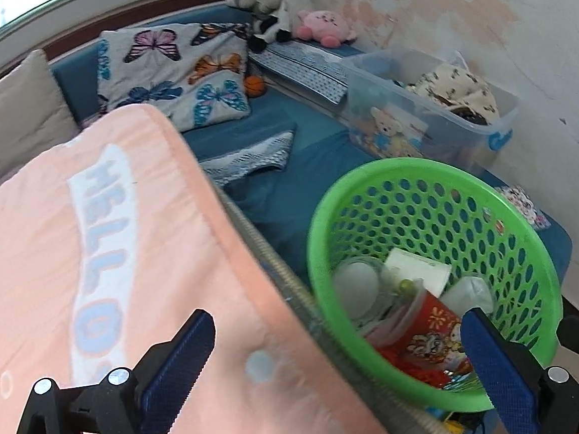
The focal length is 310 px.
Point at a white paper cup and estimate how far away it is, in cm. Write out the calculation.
Pixel: (417, 268)
Edges: (384, 263), (446, 283)
Size in pixels = √((446 − 384)² + (283 − 263)²) = 65 px
Physical size ≈ 8.4 cm
Depth = focal length × physical size ÷ size in pixels = 310 × 8.4 ÷ 65 = 40.1 cm
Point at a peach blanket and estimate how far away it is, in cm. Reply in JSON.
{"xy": [85, 260], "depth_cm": 23.5}
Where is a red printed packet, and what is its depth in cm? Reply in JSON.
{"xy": [432, 331], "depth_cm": 30.3}
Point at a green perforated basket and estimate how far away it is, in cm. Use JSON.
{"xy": [321, 235], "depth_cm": 24.8}
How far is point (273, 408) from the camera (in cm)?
17.6
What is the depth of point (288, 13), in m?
0.963
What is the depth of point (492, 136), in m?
0.601
